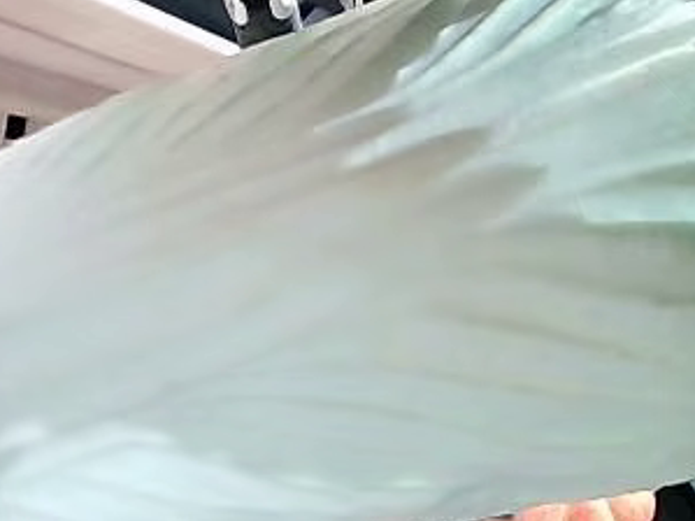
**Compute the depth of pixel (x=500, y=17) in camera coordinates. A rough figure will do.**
That's 8cm.

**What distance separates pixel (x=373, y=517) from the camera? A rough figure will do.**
That's 10cm.

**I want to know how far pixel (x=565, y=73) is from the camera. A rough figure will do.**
Around 8cm.

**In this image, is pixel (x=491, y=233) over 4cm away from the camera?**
Yes.

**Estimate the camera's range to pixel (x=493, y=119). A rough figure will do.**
Estimated at 8cm.

